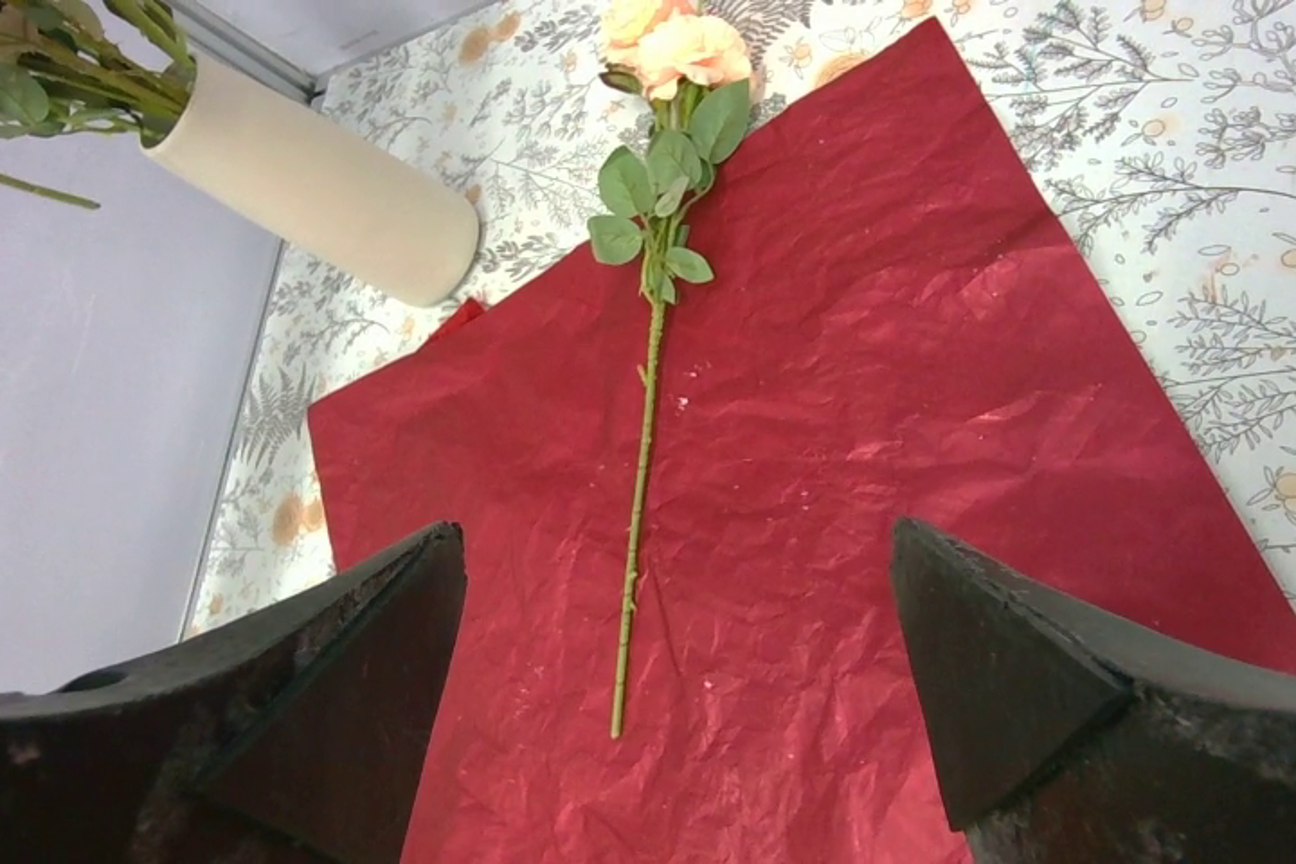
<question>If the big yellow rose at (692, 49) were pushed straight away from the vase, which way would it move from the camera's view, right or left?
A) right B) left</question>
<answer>A</answer>
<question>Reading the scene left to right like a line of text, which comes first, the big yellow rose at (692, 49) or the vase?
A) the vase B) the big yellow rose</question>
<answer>A</answer>
